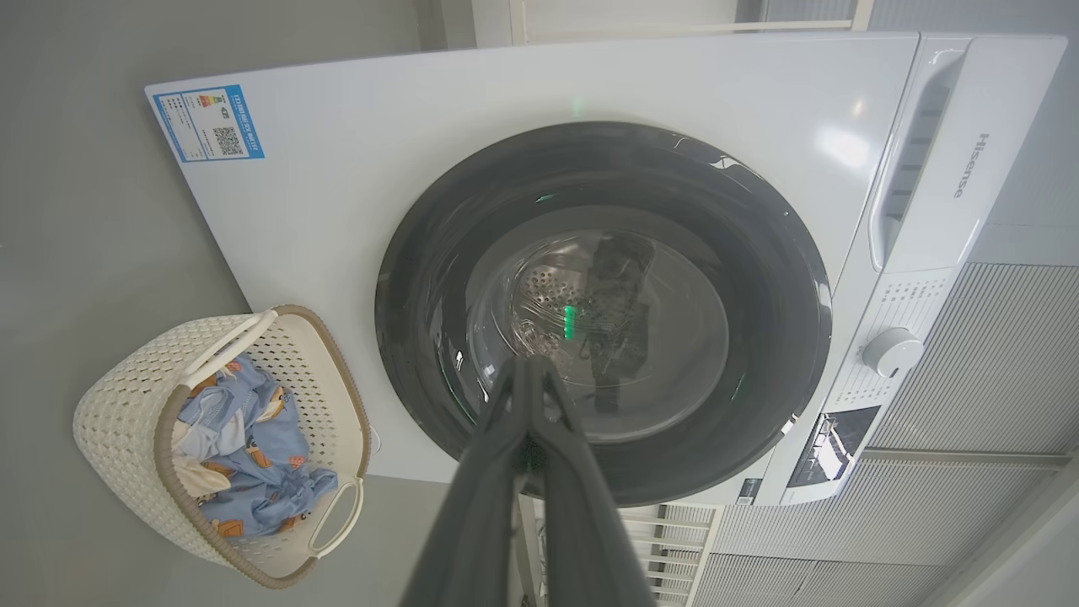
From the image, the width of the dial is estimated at 5.2 cm.
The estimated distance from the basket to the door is 56.4 cm.
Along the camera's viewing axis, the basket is 34.5 cm out.
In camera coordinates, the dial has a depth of 41.4 cm.
